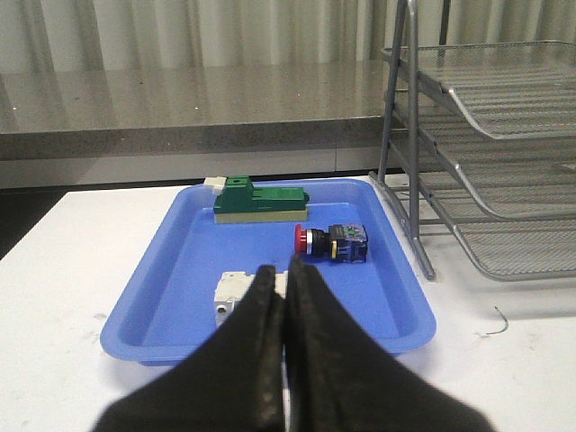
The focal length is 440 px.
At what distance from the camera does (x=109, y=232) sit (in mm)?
556

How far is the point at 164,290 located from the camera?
0.43m

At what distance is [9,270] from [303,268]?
0.48m

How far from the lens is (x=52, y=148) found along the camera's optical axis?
65.7 cm

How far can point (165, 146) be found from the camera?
0.67m

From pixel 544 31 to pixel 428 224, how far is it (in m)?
1.06

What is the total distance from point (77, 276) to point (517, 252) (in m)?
0.47

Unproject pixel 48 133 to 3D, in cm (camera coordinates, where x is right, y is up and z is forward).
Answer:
(-34.9, 9.0, 64.5)

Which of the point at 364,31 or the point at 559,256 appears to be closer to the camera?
the point at 559,256

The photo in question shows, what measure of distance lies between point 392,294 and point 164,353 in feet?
0.66

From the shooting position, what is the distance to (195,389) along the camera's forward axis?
0.06 meters

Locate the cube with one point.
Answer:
[236, 292]

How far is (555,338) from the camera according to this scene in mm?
358

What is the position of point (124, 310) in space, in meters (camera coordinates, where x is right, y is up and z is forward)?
(-0.136, -0.095, 0.369)

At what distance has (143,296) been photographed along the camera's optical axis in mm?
396

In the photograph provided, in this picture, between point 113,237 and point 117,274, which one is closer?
point 117,274

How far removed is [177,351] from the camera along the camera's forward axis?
0.32 m

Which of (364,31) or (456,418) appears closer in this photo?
(456,418)
